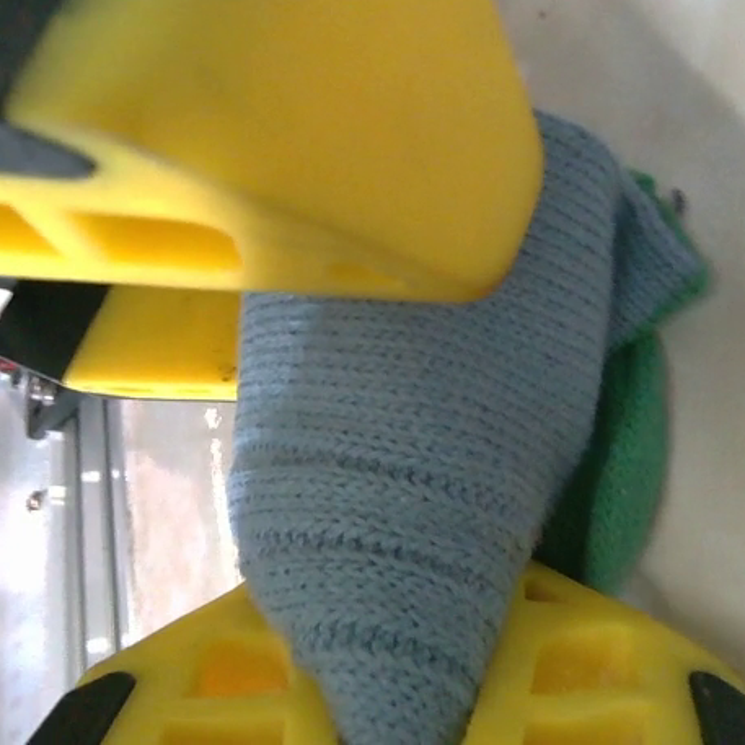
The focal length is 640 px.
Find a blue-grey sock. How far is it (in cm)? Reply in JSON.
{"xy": [409, 436], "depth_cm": 6.3}
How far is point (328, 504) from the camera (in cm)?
6.2
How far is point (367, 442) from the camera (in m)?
0.063
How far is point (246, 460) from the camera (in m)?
0.067
